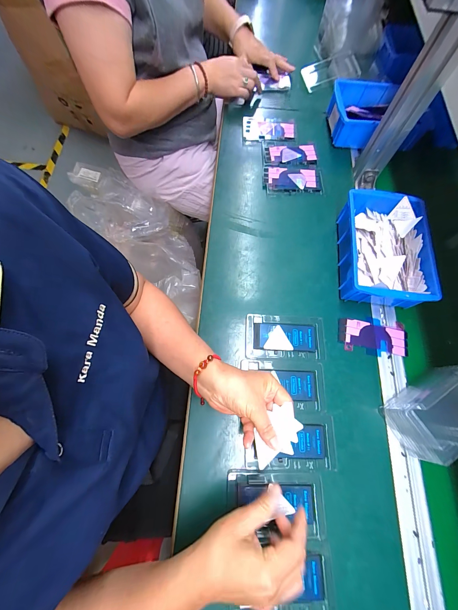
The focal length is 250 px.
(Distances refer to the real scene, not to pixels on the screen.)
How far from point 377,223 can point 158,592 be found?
57.7 cm

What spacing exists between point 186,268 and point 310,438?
0.543m

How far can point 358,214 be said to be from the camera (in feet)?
1.505

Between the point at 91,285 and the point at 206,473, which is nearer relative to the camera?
the point at 91,285

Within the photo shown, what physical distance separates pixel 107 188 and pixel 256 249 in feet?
2.205

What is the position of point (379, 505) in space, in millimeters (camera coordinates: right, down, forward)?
(210, 282, 351)

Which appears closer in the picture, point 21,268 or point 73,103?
point 21,268

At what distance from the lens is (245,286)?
448mm

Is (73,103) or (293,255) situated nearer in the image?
(293,255)

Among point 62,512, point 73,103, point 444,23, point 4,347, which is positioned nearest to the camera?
point 4,347

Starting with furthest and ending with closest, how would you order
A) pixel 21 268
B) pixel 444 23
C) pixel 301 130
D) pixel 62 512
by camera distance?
1. pixel 301 130
2. pixel 444 23
3. pixel 62 512
4. pixel 21 268

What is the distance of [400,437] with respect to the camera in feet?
1.219

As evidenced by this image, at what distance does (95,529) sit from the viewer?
232 mm

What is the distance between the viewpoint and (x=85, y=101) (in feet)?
4.012

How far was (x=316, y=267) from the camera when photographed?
0.465 metres

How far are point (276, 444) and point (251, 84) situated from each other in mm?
743

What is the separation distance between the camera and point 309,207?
1.658 ft

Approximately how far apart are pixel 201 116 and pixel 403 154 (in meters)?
0.516

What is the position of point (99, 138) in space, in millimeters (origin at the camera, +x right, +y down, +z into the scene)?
(-774, -995, 1496)

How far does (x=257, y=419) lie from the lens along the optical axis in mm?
301

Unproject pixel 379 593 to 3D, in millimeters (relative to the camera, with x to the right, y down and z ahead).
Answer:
(191, 367, 318)

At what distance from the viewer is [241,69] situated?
0.554 m

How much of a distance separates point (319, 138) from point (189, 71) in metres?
0.317
